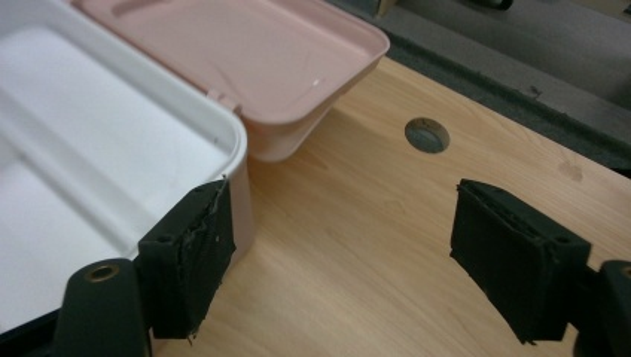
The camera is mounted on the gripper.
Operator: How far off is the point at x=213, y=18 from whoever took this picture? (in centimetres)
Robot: approx. 27.9 centimetres
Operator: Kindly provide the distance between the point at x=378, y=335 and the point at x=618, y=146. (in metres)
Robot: approx. 1.372 metres
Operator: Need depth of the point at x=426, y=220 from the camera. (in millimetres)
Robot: approx. 293 millimetres
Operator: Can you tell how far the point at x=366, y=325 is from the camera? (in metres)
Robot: approx. 0.243 metres
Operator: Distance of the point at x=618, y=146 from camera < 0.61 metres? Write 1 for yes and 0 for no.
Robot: 0
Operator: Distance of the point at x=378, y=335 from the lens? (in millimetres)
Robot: approx. 240 millimetres
